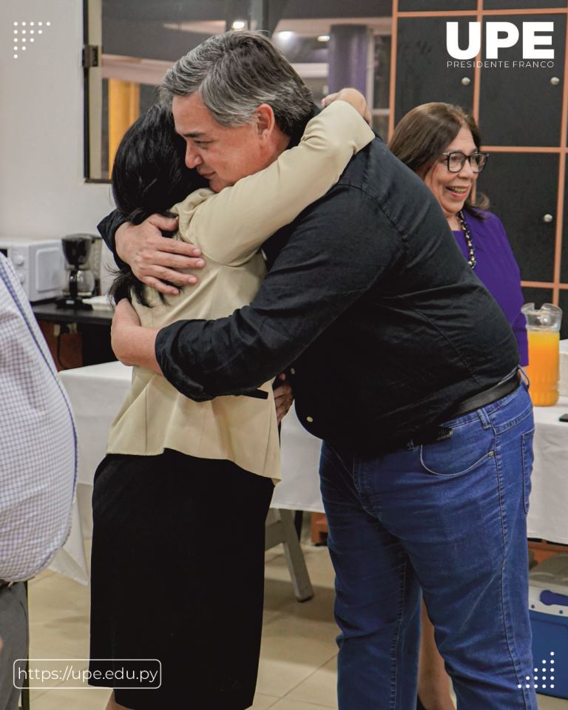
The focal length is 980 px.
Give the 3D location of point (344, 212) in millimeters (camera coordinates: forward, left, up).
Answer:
(1388, -86, 202)

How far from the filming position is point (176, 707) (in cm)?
162

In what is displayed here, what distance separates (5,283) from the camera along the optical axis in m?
1.08

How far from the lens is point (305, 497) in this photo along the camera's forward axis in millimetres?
2570

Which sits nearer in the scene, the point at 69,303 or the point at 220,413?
the point at 220,413

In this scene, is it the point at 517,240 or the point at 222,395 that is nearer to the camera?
the point at 222,395

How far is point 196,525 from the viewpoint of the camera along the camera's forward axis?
61.6 inches

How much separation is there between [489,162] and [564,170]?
0.91ft

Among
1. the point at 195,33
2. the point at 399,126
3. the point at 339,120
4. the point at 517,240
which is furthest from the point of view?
the point at 195,33

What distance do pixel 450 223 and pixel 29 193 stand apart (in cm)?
275

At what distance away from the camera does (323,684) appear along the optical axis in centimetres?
266

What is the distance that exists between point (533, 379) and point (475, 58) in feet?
5.37

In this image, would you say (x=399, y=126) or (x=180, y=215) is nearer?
(x=180, y=215)

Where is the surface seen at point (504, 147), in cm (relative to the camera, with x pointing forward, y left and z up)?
(366, -83, 78)

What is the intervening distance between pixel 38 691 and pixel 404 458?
1.52m

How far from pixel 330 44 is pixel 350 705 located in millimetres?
4937

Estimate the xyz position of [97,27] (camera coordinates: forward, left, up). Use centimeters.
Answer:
(440, 84, 147)

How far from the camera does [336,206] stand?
1.39 metres

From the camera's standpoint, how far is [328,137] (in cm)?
139

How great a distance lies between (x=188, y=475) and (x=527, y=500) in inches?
22.6

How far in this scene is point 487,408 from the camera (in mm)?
1556

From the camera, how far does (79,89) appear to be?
4.42m

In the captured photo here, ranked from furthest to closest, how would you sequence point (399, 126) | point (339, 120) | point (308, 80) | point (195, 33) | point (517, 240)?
point (308, 80)
point (195, 33)
point (517, 240)
point (399, 126)
point (339, 120)
